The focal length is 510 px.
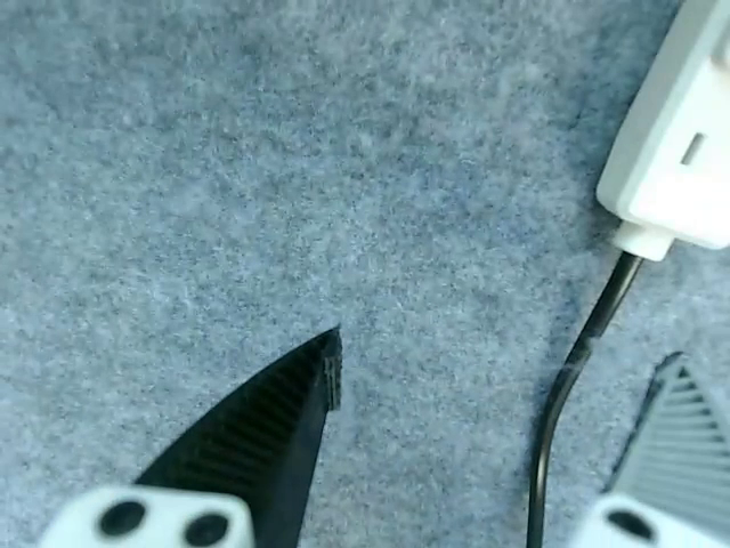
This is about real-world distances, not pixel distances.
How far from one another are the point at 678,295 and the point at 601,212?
3.3 cm

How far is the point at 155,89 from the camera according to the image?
0.437 ft

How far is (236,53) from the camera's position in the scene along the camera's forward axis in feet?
0.420

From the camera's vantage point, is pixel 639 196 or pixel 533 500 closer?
pixel 639 196

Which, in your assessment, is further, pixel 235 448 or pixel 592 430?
pixel 592 430

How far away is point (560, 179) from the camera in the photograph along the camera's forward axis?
13.2 cm

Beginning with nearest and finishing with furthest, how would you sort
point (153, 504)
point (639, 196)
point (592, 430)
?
point (153, 504) → point (639, 196) → point (592, 430)

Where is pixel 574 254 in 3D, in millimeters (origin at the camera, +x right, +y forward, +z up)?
(57, 139, 6)

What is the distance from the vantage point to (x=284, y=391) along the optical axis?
0.358ft

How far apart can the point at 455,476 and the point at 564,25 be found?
13.4 cm

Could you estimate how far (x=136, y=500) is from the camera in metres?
0.076

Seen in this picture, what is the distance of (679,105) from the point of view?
0.341 feet

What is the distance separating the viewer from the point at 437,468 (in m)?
0.168

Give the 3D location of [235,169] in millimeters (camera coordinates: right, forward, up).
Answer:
(-34, 137, 28)

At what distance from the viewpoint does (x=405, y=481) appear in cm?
17.1

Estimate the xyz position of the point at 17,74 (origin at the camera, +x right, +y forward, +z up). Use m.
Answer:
(-0.090, 0.134, 0.053)

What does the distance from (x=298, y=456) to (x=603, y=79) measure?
110 millimetres

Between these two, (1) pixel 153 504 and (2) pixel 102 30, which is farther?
(2) pixel 102 30

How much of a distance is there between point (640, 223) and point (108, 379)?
0.519ft

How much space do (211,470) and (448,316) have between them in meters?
0.082

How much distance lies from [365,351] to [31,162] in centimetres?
10.7

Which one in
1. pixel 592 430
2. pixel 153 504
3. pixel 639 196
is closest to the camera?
pixel 153 504

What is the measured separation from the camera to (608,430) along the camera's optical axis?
0.159m
